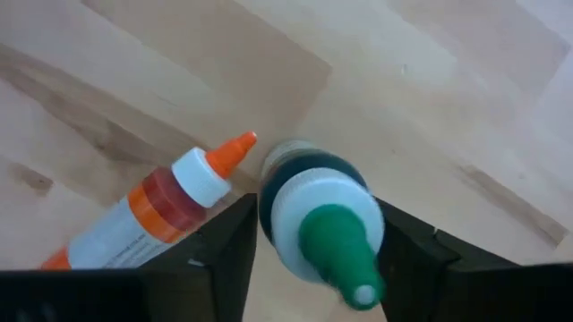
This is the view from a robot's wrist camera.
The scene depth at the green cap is 2.4 inches.
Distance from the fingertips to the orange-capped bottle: 2.7 inches.
